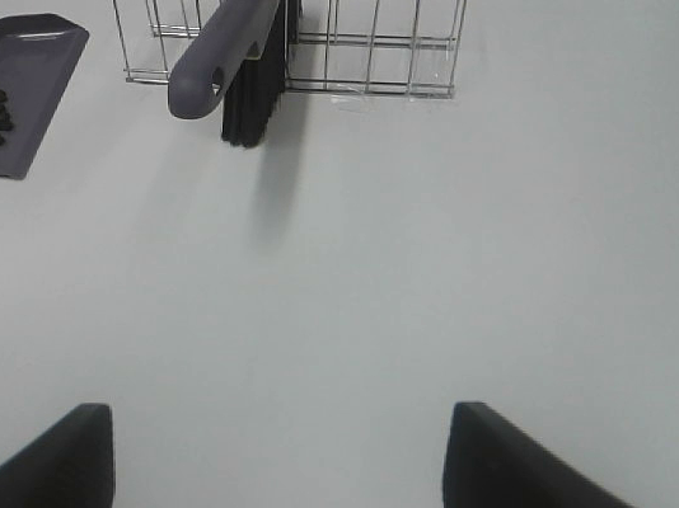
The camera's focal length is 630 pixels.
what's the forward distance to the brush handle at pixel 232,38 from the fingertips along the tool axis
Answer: 32.0 cm
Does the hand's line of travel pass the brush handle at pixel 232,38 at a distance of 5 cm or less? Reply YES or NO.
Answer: NO
